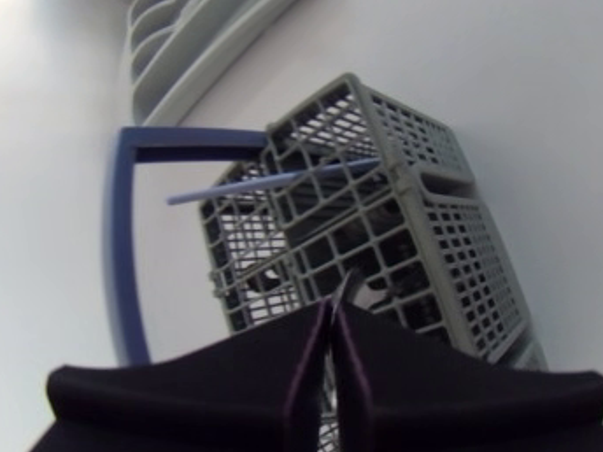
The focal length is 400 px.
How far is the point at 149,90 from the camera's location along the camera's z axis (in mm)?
530

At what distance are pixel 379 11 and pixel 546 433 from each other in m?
0.340

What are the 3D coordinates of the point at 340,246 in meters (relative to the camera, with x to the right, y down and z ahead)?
(0.018, 0.009, 0.185)

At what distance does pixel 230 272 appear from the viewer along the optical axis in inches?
9.78

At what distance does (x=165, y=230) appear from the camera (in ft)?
1.835

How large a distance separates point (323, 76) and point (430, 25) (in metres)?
0.112

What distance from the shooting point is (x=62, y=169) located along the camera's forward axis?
0.688 m

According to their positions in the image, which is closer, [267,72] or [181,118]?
[267,72]

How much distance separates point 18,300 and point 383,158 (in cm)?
63.7

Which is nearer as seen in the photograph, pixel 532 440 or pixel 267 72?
pixel 532 440

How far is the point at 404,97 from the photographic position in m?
0.289

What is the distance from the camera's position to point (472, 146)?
0.830ft

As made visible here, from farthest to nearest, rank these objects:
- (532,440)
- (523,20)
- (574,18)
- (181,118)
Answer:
1. (181,118)
2. (523,20)
3. (574,18)
4. (532,440)

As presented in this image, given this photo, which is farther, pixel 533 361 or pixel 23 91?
pixel 23 91

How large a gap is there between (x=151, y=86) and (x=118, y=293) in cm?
47.7

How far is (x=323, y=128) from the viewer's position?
0.192 metres

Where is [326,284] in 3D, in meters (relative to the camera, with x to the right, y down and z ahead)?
(0.012, 0.028, 0.190)

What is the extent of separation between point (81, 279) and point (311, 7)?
0.575m

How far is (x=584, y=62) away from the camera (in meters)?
0.192

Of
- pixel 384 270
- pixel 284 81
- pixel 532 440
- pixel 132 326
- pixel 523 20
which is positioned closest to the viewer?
pixel 532 440

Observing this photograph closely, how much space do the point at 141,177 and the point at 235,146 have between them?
48.4cm

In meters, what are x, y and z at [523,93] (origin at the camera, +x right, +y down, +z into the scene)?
(0.147, -0.088, 0.224)

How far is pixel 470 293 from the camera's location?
0.172m
